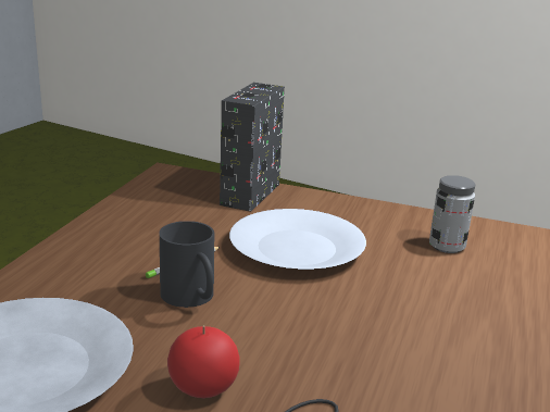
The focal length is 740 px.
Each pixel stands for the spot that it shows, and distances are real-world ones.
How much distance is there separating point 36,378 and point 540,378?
24.30 inches

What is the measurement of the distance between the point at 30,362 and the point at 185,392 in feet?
0.676

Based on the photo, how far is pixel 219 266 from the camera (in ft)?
3.774

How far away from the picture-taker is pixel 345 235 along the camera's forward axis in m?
1.246

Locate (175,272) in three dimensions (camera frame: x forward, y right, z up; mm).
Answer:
(1015, -138, -92)

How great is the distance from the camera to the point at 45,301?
0.988m

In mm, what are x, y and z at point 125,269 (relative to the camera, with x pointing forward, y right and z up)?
(1129, -230, -97)

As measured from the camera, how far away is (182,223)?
1.064 metres

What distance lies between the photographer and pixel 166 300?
3.420ft

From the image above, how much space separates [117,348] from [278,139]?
2.065ft

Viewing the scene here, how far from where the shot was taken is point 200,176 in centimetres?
149.8

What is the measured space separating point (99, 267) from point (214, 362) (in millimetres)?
380

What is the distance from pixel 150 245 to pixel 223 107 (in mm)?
276

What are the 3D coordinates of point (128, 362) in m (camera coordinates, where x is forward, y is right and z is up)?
(0.870, -0.174, -0.186)

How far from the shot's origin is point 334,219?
128.6 centimetres

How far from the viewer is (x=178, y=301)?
103.3 centimetres

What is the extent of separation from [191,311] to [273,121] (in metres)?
0.473

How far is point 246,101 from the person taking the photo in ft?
4.222
